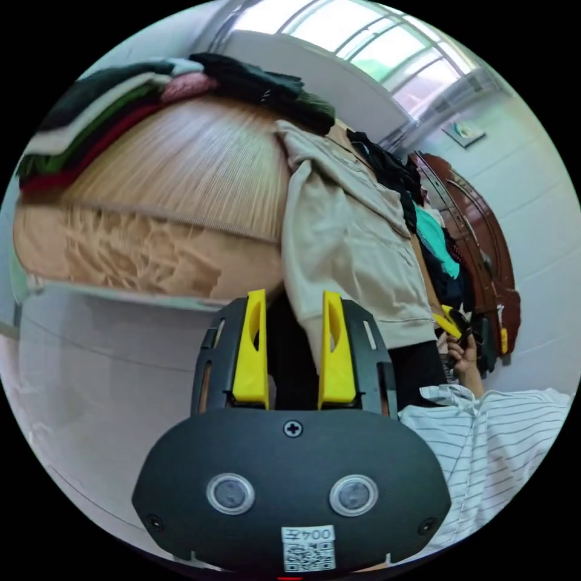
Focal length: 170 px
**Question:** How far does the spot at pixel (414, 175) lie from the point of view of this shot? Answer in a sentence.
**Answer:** From the lens, the spot at pixel (414, 175) is about 2.09m away.

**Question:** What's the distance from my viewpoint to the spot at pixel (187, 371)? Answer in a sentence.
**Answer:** The distance between the lens and the spot at pixel (187, 371) is 1.26m.

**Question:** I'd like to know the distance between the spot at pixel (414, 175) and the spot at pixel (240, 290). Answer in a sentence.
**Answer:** The spot at pixel (240, 290) lies at a distance from the spot at pixel (414, 175) of about 3.50m.

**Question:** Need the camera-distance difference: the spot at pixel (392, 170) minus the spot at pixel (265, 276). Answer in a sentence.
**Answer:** Taking the spot at pixel (265, 276) as the reference, the spot at pixel (392, 170) is farther away by 1.03m.

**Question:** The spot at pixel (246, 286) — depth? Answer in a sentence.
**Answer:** From the viewpoint of this photo, the spot at pixel (246, 286) is 0.66m away.

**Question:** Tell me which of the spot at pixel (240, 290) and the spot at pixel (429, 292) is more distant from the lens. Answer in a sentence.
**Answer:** Of the two, the spot at pixel (240, 290) and the spot at pixel (429, 292), the farther is the spot at pixel (429, 292).

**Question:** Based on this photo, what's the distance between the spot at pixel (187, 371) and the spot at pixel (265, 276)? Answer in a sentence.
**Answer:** The distance of the spot at pixel (187, 371) from the spot at pixel (265, 276) is about 1.27m.

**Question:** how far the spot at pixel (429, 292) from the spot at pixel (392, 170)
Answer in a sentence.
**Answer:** The actual distance between the spot at pixel (429, 292) and the spot at pixel (392, 170) is close to 1.66m.

